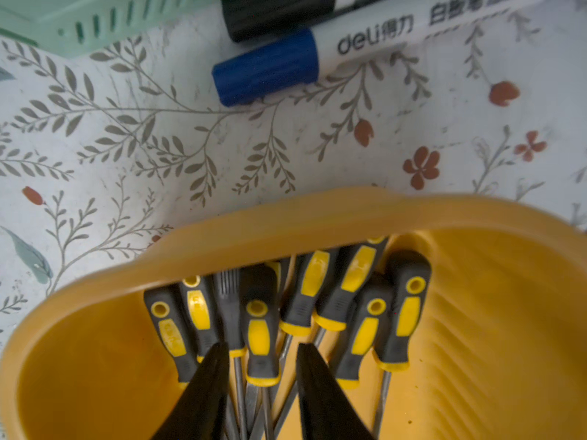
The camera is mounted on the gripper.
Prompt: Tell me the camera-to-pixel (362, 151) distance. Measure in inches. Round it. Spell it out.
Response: five inches

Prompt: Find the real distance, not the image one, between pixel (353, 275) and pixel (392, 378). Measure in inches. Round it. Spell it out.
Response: three inches

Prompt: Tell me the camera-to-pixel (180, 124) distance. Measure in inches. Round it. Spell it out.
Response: four inches

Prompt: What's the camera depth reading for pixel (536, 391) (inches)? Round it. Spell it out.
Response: four inches

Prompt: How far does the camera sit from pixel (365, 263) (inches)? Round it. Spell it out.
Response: four inches

